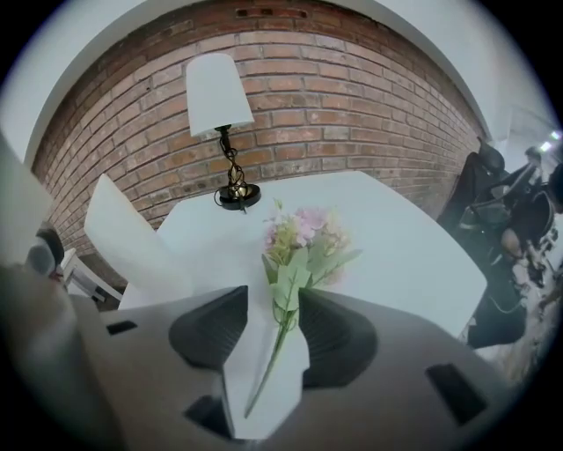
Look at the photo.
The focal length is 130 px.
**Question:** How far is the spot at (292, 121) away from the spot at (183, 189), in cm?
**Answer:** Best guess: 47.3 centimetres.

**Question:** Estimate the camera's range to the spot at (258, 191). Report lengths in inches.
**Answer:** Approximately 15.5 inches.

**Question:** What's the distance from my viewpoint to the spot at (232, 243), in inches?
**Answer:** 10.9 inches, roughly.

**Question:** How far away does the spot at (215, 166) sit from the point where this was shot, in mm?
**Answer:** Approximately 430 millimetres.

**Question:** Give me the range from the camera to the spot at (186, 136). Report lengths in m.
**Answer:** Maybe 0.341 metres.

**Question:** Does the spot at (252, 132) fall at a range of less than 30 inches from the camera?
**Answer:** Yes.

